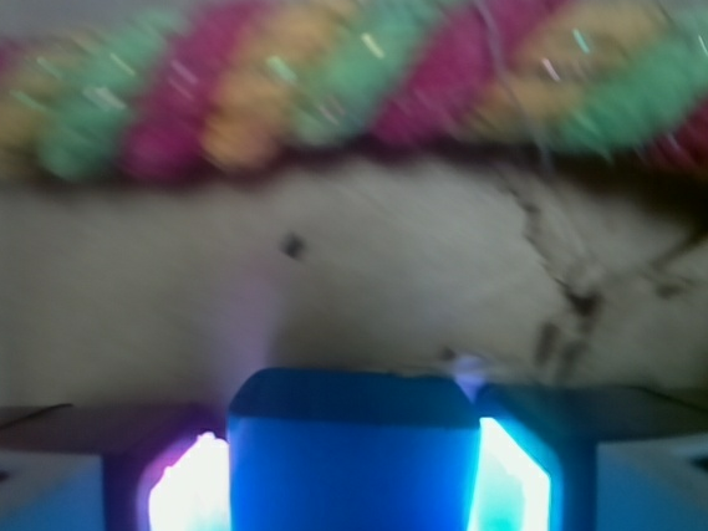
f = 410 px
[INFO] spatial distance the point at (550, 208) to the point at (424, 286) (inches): 0.8
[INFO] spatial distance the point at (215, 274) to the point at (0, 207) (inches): 1.6
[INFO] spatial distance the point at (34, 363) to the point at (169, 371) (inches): 1.0
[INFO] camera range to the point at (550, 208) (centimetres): 5.7
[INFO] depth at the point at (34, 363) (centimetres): 6.5
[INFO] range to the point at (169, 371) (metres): 0.063
